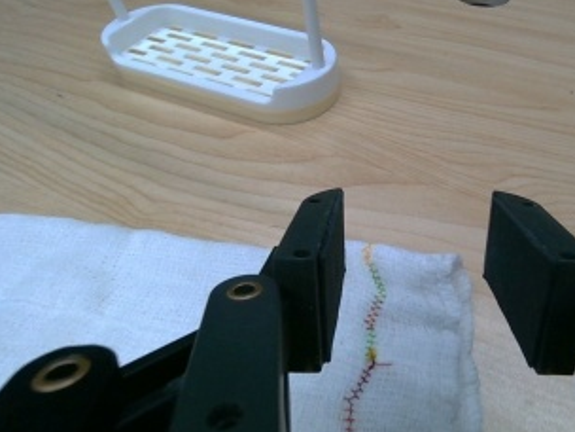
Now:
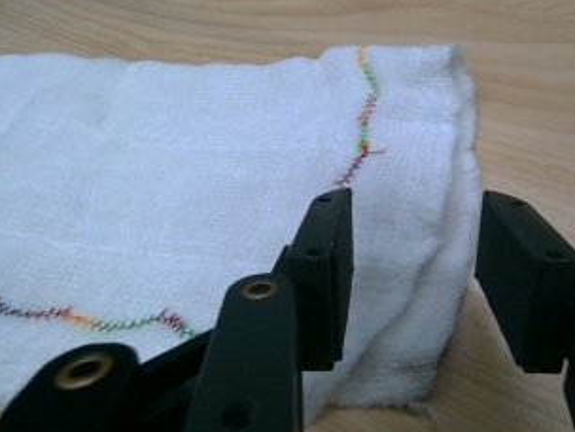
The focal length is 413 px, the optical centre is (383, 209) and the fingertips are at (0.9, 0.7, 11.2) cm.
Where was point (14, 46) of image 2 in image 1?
[9, 192]
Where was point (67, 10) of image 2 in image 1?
[69, 155]
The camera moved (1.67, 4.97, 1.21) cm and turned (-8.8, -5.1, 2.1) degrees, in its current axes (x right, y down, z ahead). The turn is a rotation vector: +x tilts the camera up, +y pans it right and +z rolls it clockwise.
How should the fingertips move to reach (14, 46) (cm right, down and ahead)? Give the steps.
Same point in image 1: (9, 192)
Lens distortion: small
Corrected for the turn = (9, 192) rotated by (8.8, 5.1, -2.1) degrees = (65, 144)
Shift in y = 144 − 46 = 98 px
Pixels from centre = 144 − 209 = -65 px
Depth = (focal length × move down − pixels from centre × move ahead) / shift = (413 × 4.97 − (-65) × 1.21) / 98 = (2052.61 − (-78.65)) / 98 = 2131.26 / 98 = 21.7 cm
Right of the camera ≈ -19.6 cm
Down from the camera ≈ -8.7 cm
Offset = (right, down, depth) − fingertips = (-19.6, -8.7, 21.7) − (0.9, 0.7, 11.2) = (-20.5, -9.4, 10.5) cm
Between the fingers? no
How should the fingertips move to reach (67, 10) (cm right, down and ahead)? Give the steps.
Same point in image 1: (69, 155)
Lens distortion: small
Corrected for the turn = (69, 155) rotated by (8.8, 5.1, -2.1) degrees = (113, 105)
Shift in y = 105 − 10 = 95 px
Pixels from centre = 105 − 209 = -104 px
Depth = (focal length × move down − pixels from centre × move ahead) / shift = (413 × 4.97 − (-104) × 1.21) / 95 = (2052.61 − (-125.84)) / 95 = 2178.45 / 95 = 22.9 cm
Right of the camera ≈ -17.7 cm
Down from the camera ≈ -11.2 cm
Offset = (right, down, depth) − fingertips = (-17.7, -11.2, 22.9) − (0.9, 0.7, 11.2) = (-18.6, -11.9, 11.7) cm
Between the fingers? no
